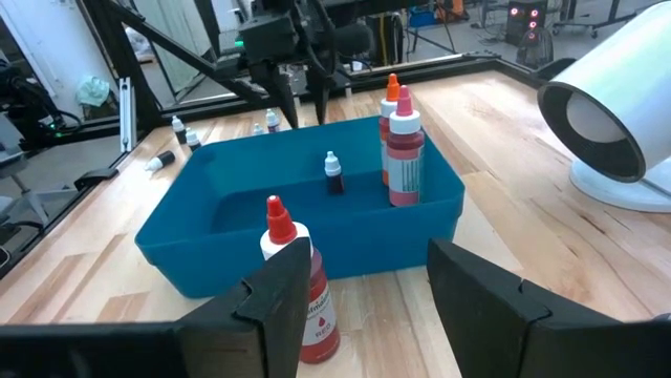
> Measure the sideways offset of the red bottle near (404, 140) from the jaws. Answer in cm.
5.2 centimetres to the right.
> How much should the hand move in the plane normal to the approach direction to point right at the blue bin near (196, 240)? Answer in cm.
10.9 centimetres to the left, then 6.4 centimetres down.
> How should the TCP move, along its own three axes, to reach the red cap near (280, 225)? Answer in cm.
3.8 centimetres to the left, then 2.1 centimetres down, then 6.0 centimetres forward.
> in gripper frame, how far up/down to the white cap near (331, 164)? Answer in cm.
4.8 centimetres down.
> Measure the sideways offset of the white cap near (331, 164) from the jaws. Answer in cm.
1.4 centimetres to the left.
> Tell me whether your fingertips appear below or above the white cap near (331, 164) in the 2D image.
Below.
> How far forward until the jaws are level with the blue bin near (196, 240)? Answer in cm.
Approximately 12.0 centimetres.
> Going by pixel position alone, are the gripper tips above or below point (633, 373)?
Above.
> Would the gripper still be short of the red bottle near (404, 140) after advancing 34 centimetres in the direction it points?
Nope.
